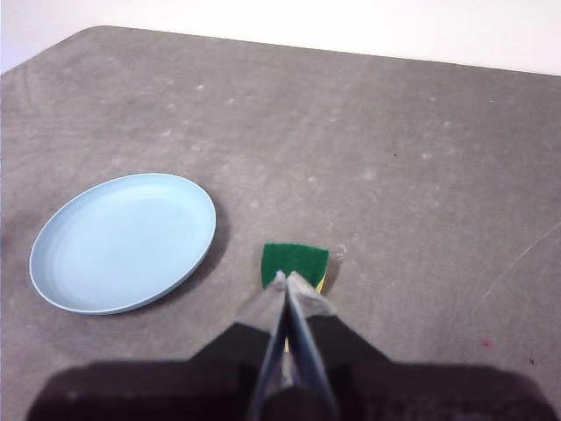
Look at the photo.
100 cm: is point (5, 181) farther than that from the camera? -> No
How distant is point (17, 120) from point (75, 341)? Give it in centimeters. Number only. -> 47.8
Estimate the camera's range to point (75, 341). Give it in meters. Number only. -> 0.382
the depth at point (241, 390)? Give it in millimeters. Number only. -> 62
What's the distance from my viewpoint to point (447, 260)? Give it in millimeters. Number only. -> 420
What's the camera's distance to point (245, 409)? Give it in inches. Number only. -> 2.6
